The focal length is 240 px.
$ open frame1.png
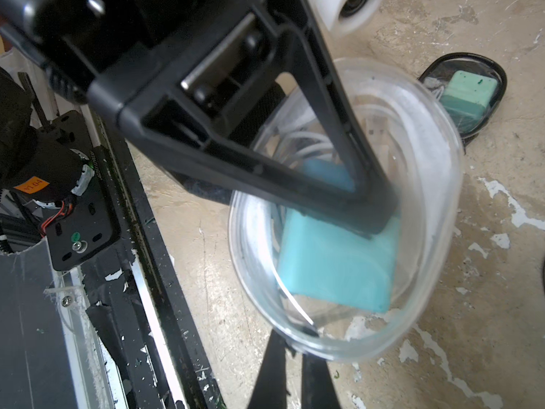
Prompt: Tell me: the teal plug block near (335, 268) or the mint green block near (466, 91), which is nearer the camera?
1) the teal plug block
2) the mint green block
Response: 1

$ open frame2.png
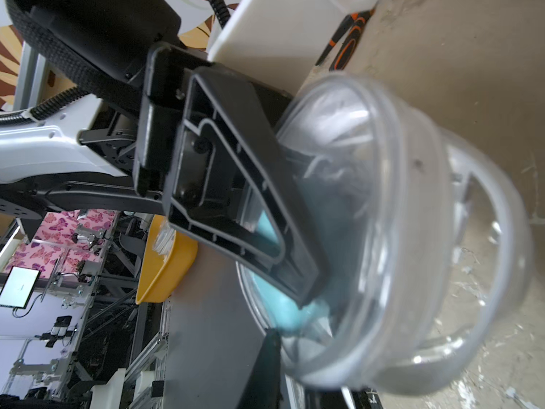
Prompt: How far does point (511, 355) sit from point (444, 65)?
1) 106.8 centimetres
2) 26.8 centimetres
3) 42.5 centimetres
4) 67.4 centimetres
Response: 2

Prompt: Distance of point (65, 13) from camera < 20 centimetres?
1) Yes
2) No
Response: 1

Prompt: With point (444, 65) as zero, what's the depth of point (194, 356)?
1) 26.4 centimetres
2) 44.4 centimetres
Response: 1

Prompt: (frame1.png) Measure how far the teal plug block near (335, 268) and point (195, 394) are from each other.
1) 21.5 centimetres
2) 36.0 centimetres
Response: 1

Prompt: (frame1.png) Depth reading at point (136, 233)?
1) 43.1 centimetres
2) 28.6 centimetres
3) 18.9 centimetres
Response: 2

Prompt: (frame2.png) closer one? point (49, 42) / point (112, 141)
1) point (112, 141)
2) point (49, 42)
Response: 2

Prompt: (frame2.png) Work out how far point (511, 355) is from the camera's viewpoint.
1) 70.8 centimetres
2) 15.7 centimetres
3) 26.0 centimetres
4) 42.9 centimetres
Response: 2

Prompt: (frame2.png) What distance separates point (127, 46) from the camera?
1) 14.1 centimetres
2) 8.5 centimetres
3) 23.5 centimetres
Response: 1

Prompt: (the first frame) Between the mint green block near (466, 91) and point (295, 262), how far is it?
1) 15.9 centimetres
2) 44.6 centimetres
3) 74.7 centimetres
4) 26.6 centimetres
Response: 4

